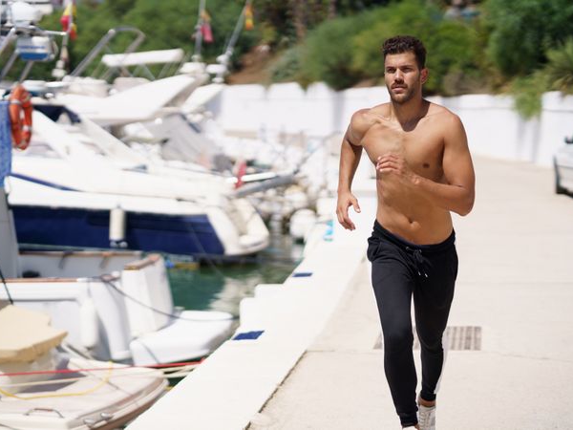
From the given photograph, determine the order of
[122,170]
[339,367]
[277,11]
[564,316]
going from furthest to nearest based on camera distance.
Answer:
[277,11], [122,170], [564,316], [339,367]

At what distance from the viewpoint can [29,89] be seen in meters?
19.2

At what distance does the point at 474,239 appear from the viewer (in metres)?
14.5

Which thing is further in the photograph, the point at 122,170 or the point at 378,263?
the point at 122,170

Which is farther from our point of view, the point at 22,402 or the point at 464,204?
the point at 22,402

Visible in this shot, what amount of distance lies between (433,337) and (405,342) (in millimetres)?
340

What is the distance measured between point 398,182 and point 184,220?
14.6 meters

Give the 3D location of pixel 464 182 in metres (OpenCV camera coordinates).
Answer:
(0.85, -0.16, 5.10)

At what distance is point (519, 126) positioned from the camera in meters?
33.0

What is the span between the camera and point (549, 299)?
10.0 metres

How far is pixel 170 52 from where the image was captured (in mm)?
29100

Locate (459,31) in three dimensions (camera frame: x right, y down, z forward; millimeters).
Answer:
(7092, -7521, 43641)

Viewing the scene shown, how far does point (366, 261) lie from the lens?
12494 mm

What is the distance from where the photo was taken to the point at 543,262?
12.4 m

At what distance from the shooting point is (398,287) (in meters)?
5.25

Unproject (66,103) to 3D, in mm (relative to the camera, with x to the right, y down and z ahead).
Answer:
(-4628, -2339, 22485)

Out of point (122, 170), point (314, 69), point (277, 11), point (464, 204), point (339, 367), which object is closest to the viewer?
point (464, 204)

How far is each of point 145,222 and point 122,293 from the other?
7.74 m

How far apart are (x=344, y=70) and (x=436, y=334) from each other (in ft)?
152

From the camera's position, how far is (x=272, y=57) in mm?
66632

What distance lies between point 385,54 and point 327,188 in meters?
21.2

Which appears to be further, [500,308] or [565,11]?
[565,11]

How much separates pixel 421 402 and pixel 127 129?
2188 cm
